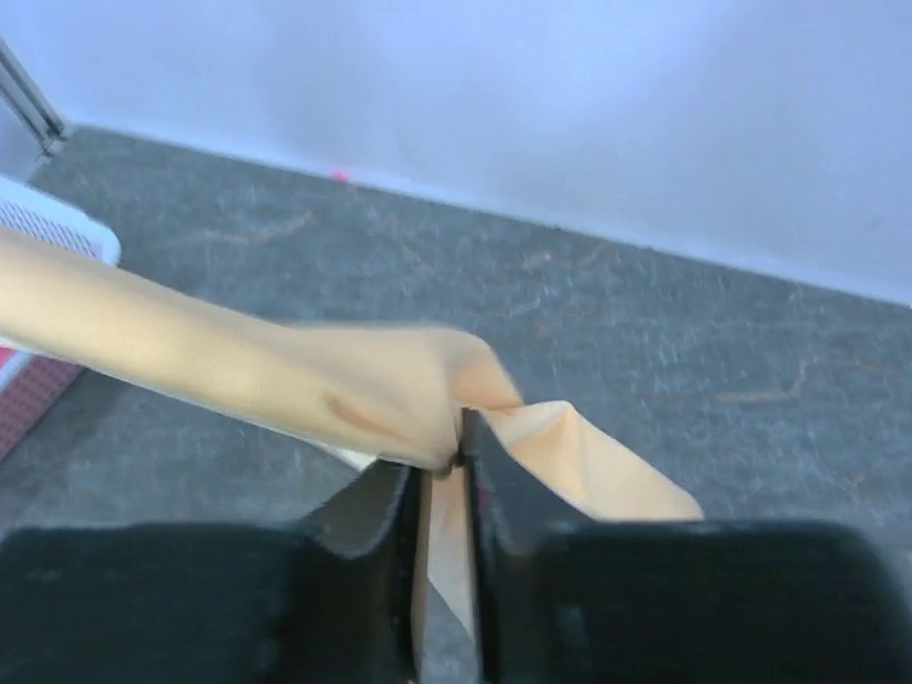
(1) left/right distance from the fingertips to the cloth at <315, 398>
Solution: 0.028 m left, roughly.
